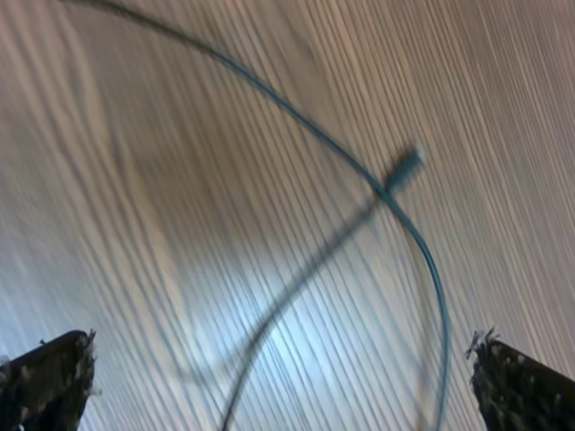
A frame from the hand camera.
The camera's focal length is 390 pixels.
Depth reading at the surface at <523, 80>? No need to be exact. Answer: 27 cm.
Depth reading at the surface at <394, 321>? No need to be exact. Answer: 25 cm.
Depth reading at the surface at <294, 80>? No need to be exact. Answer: 24 cm.
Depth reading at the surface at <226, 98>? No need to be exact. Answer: 23 cm.
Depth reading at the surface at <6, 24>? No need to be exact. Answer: 21 cm.
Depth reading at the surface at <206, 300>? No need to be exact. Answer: 23 cm.
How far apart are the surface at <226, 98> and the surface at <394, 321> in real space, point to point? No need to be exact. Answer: 17 cm.
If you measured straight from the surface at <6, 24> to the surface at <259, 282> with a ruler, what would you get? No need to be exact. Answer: 20 cm.
